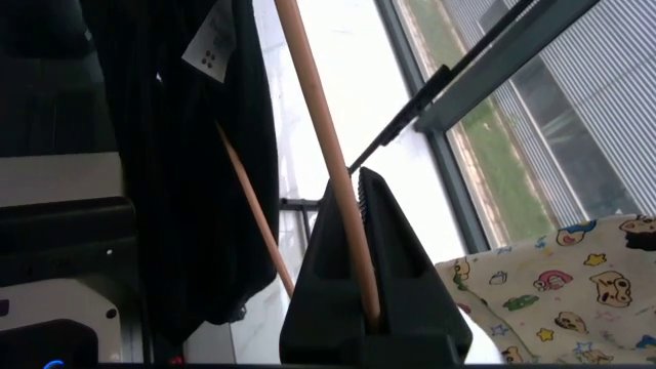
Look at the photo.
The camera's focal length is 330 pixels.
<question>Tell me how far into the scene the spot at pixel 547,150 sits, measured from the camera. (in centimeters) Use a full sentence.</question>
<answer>From the viewpoint of this photo, the spot at pixel 547,150 is 143.9 centimeters away.</answer>
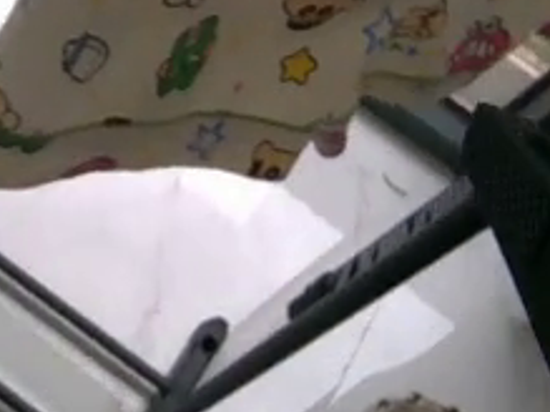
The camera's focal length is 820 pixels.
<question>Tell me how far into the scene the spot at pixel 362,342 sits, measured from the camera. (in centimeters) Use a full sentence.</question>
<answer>From the viewpoint of this photo, the spot at pixel 362,342 is 140.0 centimeters away.</answer>
